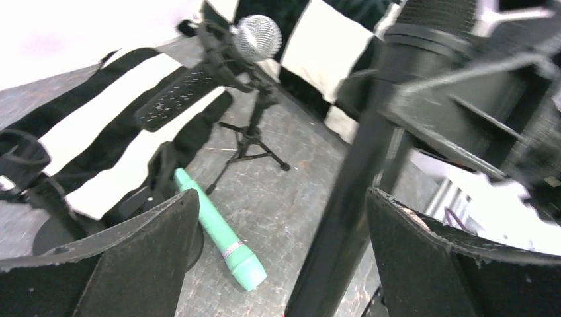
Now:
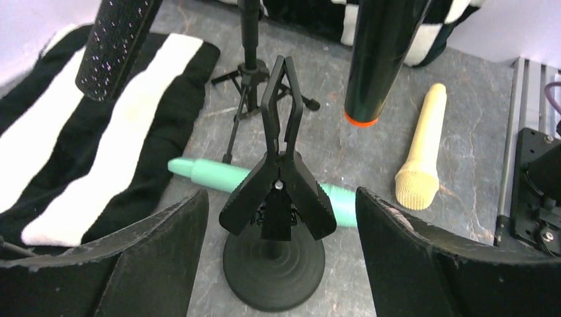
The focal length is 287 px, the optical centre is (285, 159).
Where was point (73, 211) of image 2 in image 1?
[99, 193]
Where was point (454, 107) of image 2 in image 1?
hidden
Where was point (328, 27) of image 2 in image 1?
[317, 112]
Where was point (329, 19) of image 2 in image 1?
[319, 107]
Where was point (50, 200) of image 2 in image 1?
[85, 180]
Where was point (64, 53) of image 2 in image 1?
[121, 68]
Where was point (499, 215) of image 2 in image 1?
[379, 286]
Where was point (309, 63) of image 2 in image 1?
[296, 131]
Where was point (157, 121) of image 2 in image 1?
[173, 144]
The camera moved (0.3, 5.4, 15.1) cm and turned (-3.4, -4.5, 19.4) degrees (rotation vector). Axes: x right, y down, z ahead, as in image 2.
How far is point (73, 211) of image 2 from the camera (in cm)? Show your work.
In image 1: (99, 193)
Lens distortion: small
Corrected for the turn = (99, 193) rotated by (3.4, 4.5, -19.4) degrees = (148, 228)
Shift in x = 148 − 73 = 75 px
Pixels from centre = 148 − 285 = -137 px
Depth = (focal length × move right − pixels from centre × move ahead) / shift = (287 × 0.3 − (-137) × 15.1) / 75 = (86.1 − (-2068.7)) / 75 = 2154.8 / 75 = 28.7 cm
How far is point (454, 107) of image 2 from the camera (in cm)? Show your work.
In image 1: hidden, so can't triangulate
Depth by eye ≈ 46.5 cm
